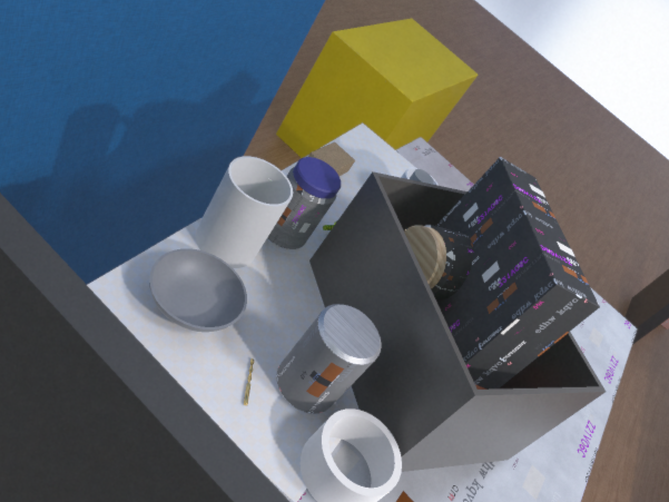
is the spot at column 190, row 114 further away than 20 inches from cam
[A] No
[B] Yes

B

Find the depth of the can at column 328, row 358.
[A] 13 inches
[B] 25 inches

B

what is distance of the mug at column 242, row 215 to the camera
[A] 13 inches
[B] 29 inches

B

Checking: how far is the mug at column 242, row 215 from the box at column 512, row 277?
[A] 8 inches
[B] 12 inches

B

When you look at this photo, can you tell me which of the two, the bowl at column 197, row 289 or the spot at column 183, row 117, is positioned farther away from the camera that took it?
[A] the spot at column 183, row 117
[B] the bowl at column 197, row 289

A

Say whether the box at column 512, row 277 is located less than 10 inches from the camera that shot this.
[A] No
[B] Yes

A

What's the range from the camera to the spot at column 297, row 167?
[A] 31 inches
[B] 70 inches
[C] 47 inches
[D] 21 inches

A

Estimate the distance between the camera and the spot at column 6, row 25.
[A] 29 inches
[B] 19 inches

A

